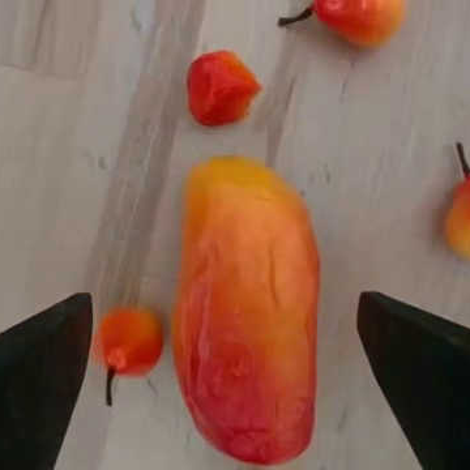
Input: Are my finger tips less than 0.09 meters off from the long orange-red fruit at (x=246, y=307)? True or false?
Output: True.
